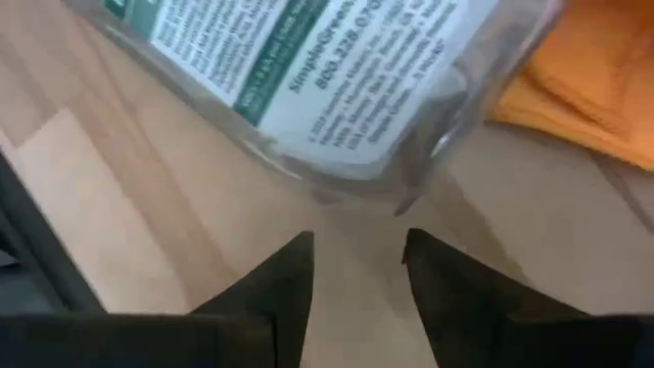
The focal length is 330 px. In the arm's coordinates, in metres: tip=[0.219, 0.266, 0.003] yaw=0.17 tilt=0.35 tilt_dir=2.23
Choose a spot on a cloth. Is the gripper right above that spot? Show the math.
Cloth: pixel (579, 95)
Where the gripper would land: (364, 233)
Offset right in the image ≈ 0.069 m
Offset up in the image ≈ 0.048 m
Image right, in the arm's axes = (cos(yaw), sin(yaw)) = (cos(0.17), sin(0.17)) = (0.986, 0.169)
Image up, in the arm's axes = (-sin(yaw), cos(yaw)) = (-0.169, 0.986)
Move = offset right × image right + offset up × image up = 0.069 × (0.986, 0.169) + 0.048 × (-0.169, 0.986) = (0.060, 0.059) m
Target = tip + move = (0.219, 0.266) + (0.060, 0.059) = (0.279, 0.325) m
Length of the move = √(0.060² + 0.059²) = 0.084 m
Lined up (within 0.02 m)? 0.084 ≥ 0.02, so no
